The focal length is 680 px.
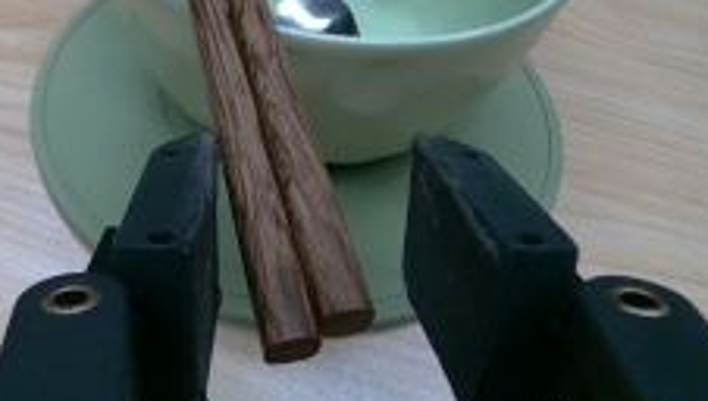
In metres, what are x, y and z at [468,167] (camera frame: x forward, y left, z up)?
(0.092, -0.015, 0.004)

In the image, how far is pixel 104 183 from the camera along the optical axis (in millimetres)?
176

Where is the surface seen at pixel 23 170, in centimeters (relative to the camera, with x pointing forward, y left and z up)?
(17.9, 9.2, 0.8)

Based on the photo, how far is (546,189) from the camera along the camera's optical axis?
20.2cm

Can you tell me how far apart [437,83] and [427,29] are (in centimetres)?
8.5

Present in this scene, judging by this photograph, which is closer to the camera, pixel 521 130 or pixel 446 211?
pixel 446 211

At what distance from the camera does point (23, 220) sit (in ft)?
0.556

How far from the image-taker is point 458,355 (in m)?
0.086

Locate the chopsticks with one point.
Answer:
[261,89]

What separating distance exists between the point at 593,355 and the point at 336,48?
0.074 meters

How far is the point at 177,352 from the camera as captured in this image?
0.244 ft

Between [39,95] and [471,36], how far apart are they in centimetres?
13.0

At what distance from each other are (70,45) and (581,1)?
0.190 metres

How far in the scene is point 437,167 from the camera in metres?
0.092

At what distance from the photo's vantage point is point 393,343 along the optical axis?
6.59 inches

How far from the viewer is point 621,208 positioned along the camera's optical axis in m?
0.208

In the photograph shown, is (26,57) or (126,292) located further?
(26,57)

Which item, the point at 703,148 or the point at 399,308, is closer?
the point at 399,308
